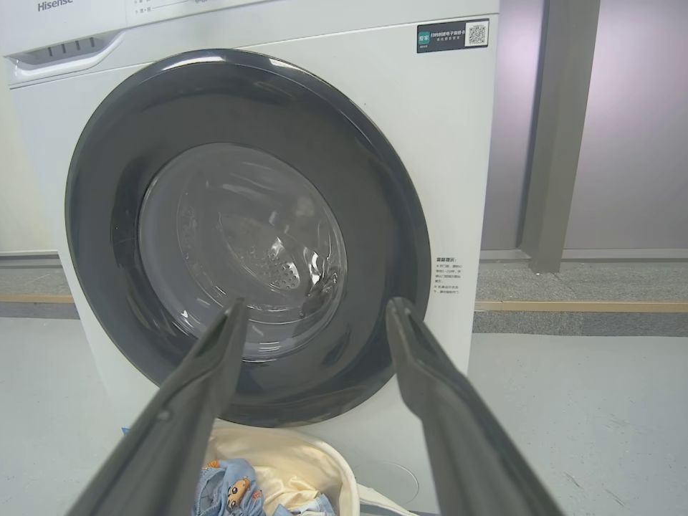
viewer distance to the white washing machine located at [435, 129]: 37.4 cm
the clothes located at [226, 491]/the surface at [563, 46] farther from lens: the surface at [563, 46]
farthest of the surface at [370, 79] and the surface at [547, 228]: the surface at [547, 228]
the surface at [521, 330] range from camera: 112.0 cm
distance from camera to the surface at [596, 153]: 123.6 cm
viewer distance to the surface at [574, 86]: 111.5 cm
